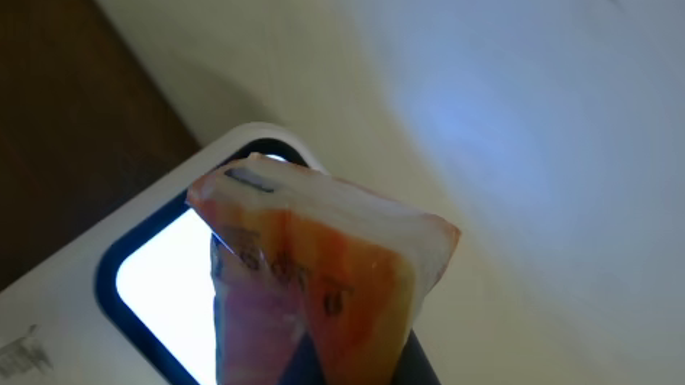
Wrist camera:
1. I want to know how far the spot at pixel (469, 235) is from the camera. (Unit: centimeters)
22.3 centimeters
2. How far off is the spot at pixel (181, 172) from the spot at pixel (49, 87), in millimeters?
107 millimeters
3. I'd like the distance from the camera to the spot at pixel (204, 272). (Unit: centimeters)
16.3 centimeters
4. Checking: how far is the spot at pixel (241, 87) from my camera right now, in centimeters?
24.2 centimeters
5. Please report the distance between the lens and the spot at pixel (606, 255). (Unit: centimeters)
19.7 centimeters
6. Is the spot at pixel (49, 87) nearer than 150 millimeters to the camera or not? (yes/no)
No
